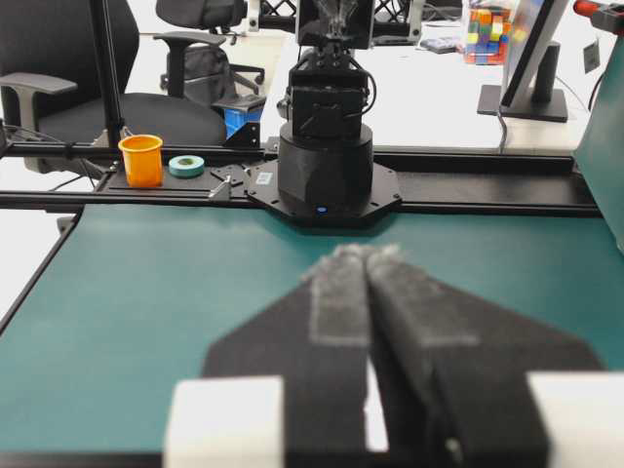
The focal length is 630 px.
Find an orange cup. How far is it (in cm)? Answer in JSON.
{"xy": [141, 160], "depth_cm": 79.8}
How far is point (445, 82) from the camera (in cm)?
130.2
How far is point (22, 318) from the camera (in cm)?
58.7
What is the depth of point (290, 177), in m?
0.752
